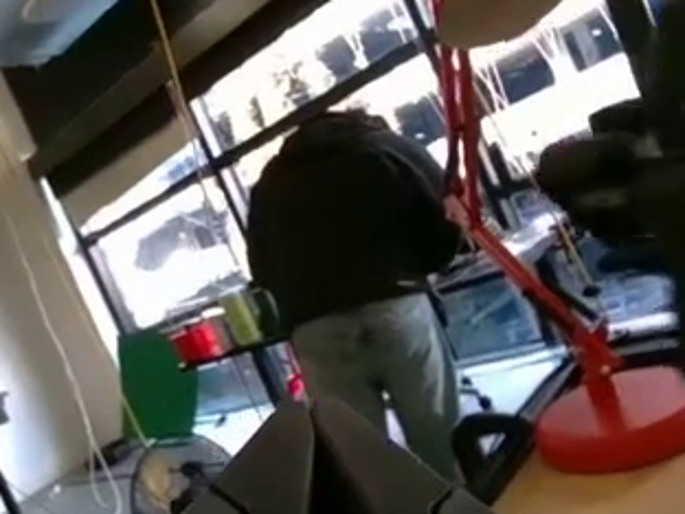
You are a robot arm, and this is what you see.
* **spatial distance the surface at 286,73 to the surface at 51,359:** 7.7 feet
* **the surface at 525,102 depth:** 11.3 feet
* **the surface at 148,176 depth beyond the surface at 286,73:** 2.1 feet
* **sensor-to-surface at 591,473 distance:** 2.0 feet
* **real distance the surface at 148,176 to the surface at 591,473:** 13.7 feet
* **range to the surface at 7,328:** 13.8 feet
